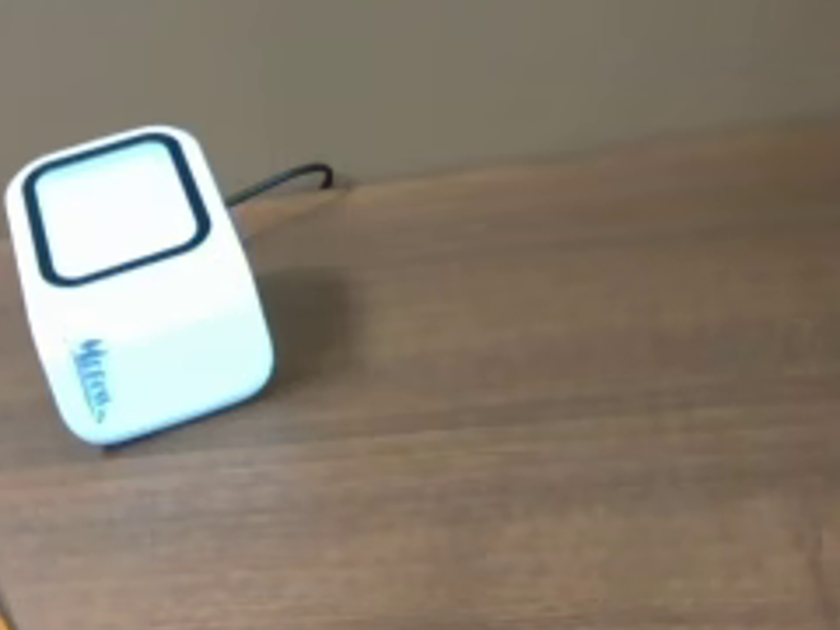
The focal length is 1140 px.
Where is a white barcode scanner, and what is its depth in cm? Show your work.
Pixel: (145, 313)
Edges: (30, 317), (239, 247)
Apparent span = √((239 - 30)² + (317 - 247)²) = 220 px
Physical span ≈ 8.7 cm
Distance from the camera = focal length × physical span / apparent span = 1140 × 8.7 / 220 = 45.1 cm
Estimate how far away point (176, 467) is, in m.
0.44
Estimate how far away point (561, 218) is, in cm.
56.3
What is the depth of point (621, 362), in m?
0.45
